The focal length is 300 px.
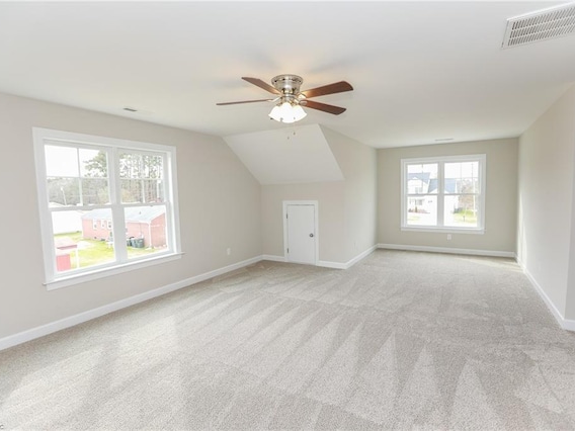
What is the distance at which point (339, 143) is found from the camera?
16.8 feet

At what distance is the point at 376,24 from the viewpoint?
71.4 inches

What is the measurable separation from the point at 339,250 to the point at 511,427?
386cm

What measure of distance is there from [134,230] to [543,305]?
5489 mm

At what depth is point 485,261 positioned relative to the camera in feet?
19.3

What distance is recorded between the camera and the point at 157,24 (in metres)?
1.80

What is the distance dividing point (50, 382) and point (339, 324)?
8.74 ft

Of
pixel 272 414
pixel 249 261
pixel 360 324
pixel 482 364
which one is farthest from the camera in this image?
pixel 249 261

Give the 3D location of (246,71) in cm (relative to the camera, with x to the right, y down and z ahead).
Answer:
(-34, -121, 248)

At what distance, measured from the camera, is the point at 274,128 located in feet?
15.4

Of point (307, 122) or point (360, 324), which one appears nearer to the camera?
point (360, 324)

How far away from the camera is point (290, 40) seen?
2.00 meters

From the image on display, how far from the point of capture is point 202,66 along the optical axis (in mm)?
2374

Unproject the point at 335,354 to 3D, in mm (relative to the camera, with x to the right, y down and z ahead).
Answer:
(445, 1281, 2707)

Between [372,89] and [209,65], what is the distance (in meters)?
1.58

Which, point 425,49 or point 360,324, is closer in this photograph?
point 425,49

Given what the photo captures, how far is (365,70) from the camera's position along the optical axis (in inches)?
97.7

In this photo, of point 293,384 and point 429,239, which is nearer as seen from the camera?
point 293,384

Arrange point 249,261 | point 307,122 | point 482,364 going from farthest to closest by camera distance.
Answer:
point 249,261 > point 307,122 > point 482,364

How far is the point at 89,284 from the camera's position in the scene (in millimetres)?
3602

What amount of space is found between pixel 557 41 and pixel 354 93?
1.57 metres

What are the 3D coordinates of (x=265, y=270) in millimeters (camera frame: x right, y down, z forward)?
(-407, 1046, 5602)

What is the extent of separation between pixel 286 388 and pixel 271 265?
373 centimetres
